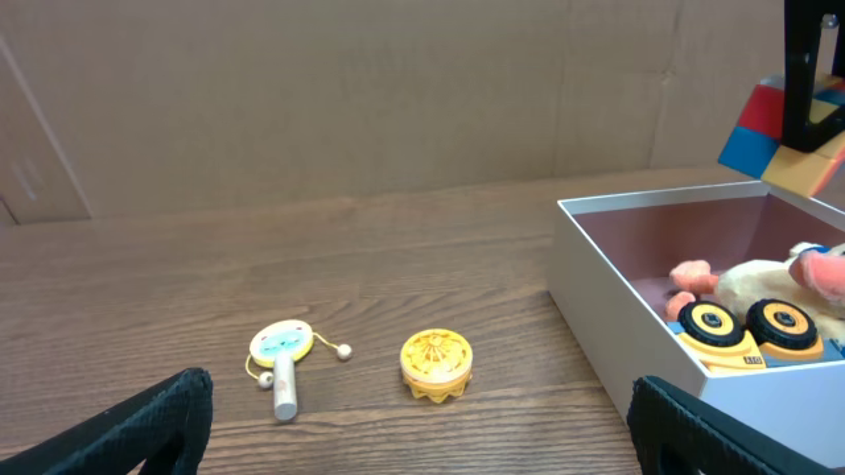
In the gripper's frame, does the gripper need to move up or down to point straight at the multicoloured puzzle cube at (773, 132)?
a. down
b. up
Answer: b
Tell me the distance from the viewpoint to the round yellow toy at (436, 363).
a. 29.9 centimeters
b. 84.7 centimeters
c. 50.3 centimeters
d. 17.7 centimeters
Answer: a
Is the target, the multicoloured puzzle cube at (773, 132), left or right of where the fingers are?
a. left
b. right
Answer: b
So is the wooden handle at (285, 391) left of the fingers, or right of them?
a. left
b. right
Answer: a
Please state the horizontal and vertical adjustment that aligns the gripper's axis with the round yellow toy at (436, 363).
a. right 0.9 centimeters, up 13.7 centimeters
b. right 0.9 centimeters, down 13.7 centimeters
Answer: b
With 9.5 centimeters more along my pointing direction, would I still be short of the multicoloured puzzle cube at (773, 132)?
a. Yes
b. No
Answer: a
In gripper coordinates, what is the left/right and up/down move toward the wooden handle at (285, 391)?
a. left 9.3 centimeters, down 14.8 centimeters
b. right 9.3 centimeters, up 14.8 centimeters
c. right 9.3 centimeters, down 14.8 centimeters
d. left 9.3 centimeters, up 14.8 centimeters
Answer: a
